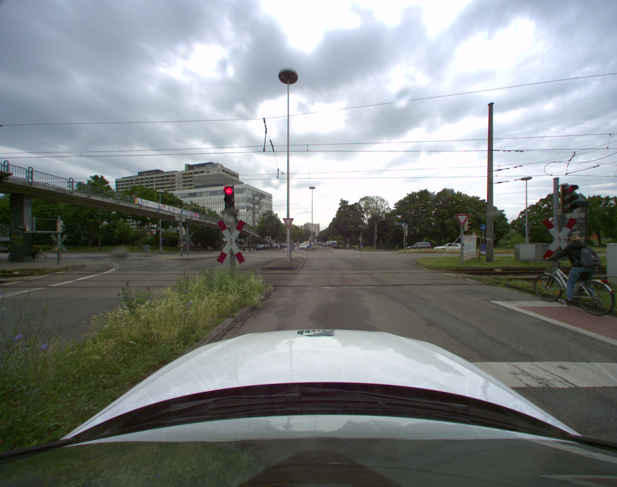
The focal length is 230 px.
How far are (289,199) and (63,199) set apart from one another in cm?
2005

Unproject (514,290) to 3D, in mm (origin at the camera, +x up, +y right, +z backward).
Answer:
(-1487, 6302, -7210)

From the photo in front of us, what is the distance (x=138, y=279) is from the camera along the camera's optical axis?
34.2 feet

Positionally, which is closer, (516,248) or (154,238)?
(516,248)

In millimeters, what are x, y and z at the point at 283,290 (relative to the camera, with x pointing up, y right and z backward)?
(-1529, -954, -7449)

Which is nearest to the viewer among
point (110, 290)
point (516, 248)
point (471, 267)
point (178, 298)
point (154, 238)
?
point (178, 298)

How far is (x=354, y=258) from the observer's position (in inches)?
779

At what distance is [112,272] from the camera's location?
41.8ft

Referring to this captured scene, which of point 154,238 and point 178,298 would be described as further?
point 154,238

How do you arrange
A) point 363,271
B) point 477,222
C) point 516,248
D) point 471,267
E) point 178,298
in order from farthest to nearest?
point 477,222 > point 516,248 > point 471,267 > point 363,271 > point 178,298

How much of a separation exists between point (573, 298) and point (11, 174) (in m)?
27.6

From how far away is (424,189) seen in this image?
54531 millimetres

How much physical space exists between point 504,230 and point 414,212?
58.4ft

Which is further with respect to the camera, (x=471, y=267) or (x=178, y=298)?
(x=471, y=267)

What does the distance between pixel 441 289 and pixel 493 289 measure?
161cm

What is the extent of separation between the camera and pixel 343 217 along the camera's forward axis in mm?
66232

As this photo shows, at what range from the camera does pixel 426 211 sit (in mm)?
50949

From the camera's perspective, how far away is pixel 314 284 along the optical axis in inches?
335

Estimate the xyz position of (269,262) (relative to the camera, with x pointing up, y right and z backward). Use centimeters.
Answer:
(-151, -322, -1730)

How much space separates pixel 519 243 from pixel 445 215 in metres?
38.6

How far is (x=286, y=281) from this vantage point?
29.9 ft

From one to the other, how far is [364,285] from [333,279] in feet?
6.26

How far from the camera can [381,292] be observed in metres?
6.98
